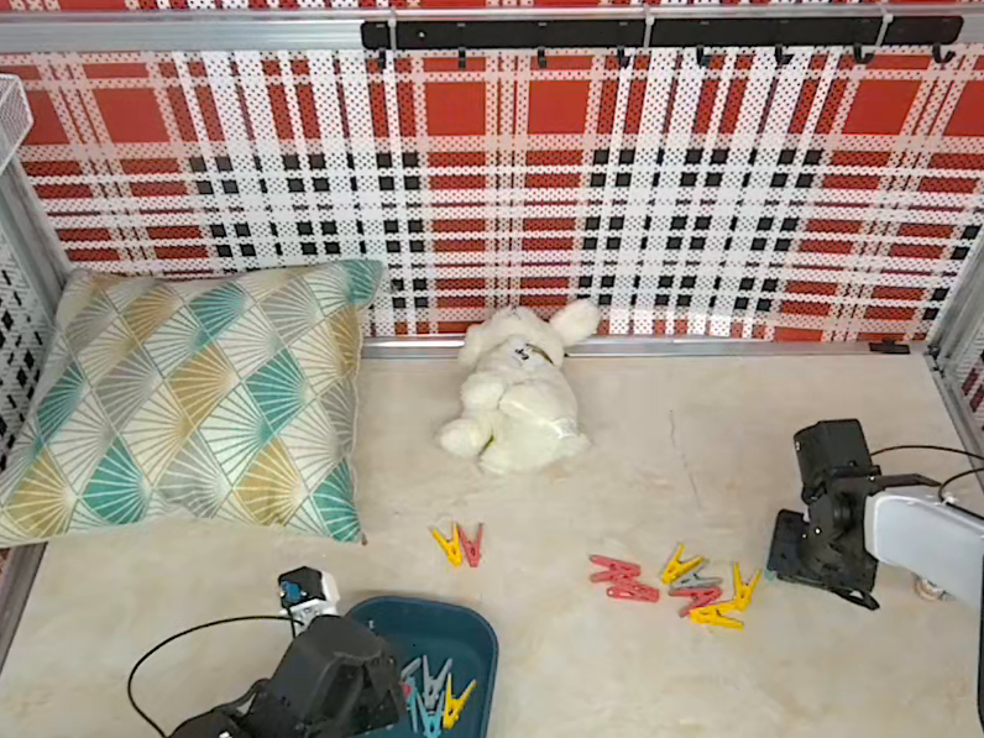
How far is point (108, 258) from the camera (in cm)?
117.9
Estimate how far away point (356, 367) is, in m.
1.097
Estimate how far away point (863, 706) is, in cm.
92.0
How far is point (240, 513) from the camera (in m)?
0.945
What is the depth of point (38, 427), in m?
0.975
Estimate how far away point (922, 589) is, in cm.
98.5
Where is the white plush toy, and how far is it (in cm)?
(517, 414), 104.6 cm
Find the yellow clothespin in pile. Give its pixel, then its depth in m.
(706, 613), 0.971 m
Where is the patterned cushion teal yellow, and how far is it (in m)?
(205, 396), 0.958 m
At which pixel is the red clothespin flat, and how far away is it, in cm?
(623, 576), 100.5 cm
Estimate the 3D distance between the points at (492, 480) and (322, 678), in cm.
49.6
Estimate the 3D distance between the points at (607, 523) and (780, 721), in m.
0.283
